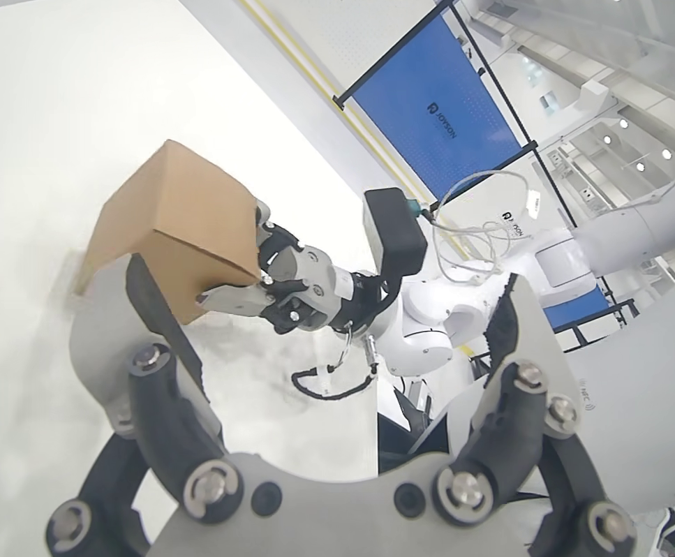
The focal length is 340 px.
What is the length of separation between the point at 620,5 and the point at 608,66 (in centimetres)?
88.7

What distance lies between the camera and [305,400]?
1.240ft

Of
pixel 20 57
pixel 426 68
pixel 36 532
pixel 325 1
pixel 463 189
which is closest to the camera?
pixel 36 532

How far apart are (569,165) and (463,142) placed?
135.44 inches

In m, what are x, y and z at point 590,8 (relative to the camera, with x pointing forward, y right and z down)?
(4.772, 4.076, -4.348)

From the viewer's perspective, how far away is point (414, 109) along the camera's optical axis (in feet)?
9.312

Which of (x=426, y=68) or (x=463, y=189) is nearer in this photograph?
(x=426, y=68)

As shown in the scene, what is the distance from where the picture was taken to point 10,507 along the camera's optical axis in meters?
0.171

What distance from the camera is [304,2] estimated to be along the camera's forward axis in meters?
2.380

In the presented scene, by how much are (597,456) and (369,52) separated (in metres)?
2.988

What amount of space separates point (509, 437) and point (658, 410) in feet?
1.422

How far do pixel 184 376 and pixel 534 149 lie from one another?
364.4 cm

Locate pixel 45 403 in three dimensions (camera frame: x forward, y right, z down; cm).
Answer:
(20.5, -18.4, 7.9)

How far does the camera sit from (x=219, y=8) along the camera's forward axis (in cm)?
208.8

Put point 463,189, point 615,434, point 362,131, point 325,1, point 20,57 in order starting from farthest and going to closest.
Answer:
point 463,189 → point 362,131 → point 325,1 → point 615,434 → point 20,57

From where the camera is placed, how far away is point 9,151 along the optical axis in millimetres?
242

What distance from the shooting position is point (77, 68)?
32.0 cm

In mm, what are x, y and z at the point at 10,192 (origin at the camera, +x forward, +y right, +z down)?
(234, -244, -63)

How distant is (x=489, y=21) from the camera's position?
544.8cm

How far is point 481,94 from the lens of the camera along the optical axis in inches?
104.79

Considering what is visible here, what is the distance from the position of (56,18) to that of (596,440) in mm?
771

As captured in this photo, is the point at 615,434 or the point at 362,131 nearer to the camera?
the point at 615,434

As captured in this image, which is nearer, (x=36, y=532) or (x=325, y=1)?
(x=36, y=532)
